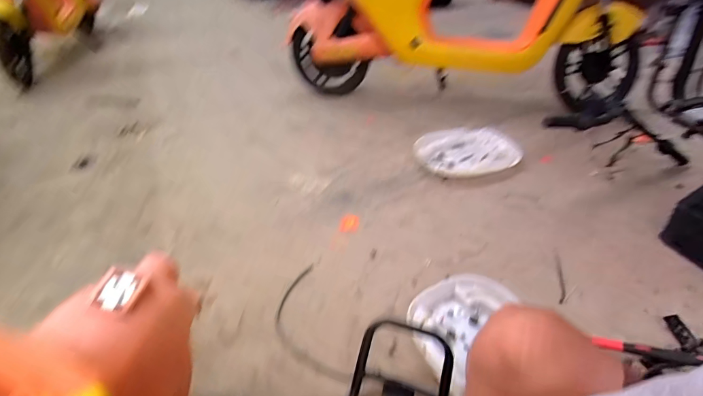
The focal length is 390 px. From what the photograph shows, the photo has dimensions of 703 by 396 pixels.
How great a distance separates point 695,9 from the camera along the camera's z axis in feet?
3.268

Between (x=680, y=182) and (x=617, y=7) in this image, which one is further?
(x=617, y=7)

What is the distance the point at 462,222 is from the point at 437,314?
327 millimetres

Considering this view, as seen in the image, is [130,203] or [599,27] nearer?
[130,203]

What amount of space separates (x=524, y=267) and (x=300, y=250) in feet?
1.925

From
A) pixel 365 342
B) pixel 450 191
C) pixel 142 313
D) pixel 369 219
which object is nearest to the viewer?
pixel 142 313

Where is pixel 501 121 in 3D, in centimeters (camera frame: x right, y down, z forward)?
(74.1, -37.8, 191.8)

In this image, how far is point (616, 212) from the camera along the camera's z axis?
115.0 cm

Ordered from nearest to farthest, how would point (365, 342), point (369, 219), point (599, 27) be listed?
1. point (365, 342)
2. point (369, 219)
3. point (599, 27)

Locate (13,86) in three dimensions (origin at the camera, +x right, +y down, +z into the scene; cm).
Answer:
(-164.4, -54.3, 188.6)

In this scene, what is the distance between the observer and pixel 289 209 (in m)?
1.242

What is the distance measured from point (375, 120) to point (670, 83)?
98.4 centimetres

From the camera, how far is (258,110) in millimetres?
1719

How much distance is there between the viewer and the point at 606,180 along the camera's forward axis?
4.222 feet

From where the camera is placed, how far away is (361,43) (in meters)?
1.667

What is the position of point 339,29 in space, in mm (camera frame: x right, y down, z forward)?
(-53, -743, 1714)

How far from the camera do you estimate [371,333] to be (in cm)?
74.9

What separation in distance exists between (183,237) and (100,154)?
2.173 feet

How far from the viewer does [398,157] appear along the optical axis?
4.794 feet

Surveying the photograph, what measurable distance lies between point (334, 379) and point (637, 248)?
886 mm

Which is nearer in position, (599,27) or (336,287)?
(336,287)

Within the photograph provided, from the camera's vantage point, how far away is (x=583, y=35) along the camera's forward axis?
157.9 centimetres

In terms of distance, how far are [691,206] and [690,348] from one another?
1.215ft
